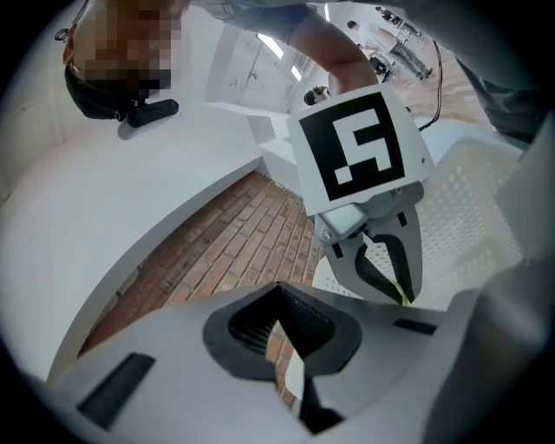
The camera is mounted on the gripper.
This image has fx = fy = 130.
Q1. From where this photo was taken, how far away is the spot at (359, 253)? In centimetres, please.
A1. 12.4 cm

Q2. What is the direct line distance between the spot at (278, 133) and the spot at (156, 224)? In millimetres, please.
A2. 1566 mm

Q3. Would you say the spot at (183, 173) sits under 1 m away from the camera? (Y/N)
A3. Y

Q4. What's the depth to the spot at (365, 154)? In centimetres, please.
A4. 8.3 cm

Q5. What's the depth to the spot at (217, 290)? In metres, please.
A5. 0.407 m

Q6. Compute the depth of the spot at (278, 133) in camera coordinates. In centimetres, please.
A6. 140.6 cm

